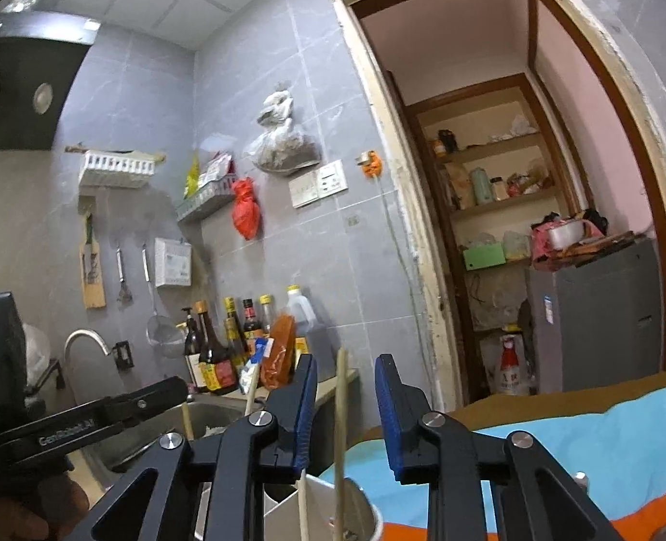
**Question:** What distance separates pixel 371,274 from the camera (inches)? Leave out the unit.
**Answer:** 28.6

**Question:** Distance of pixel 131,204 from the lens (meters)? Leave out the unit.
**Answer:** 0.818

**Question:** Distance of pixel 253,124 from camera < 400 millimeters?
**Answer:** Nope

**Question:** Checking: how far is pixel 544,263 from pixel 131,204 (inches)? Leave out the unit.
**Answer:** 65.0

